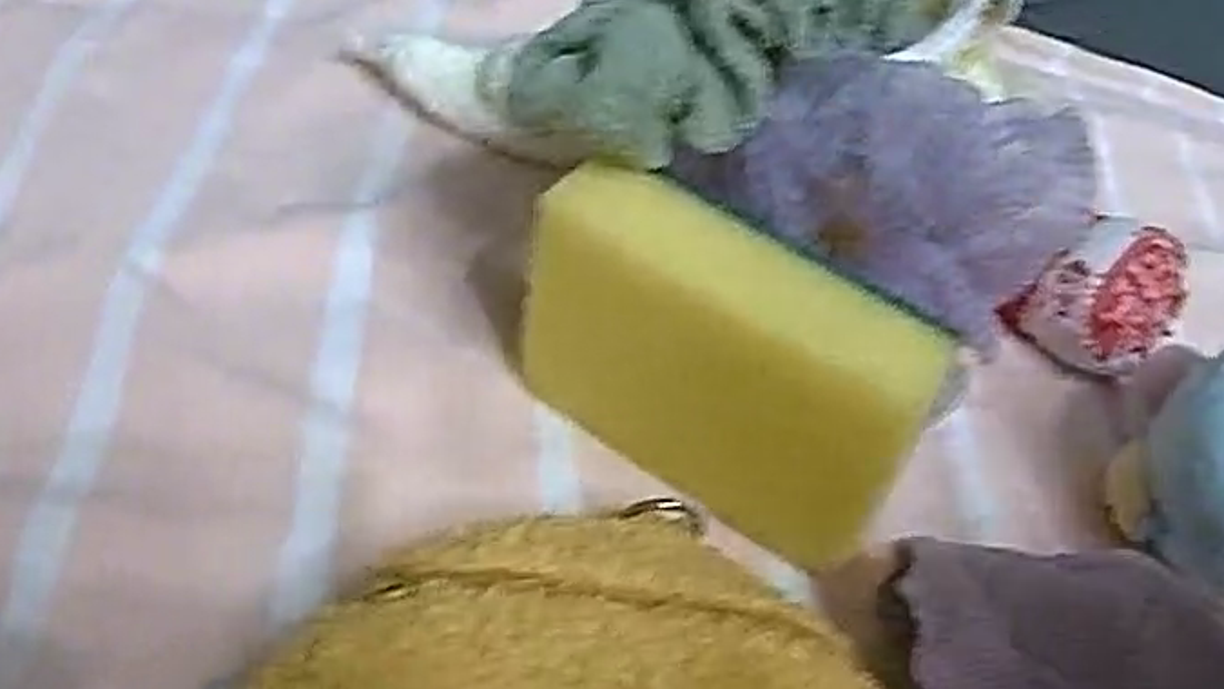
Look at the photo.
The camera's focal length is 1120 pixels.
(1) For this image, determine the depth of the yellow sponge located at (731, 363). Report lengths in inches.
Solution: 9.3 inches
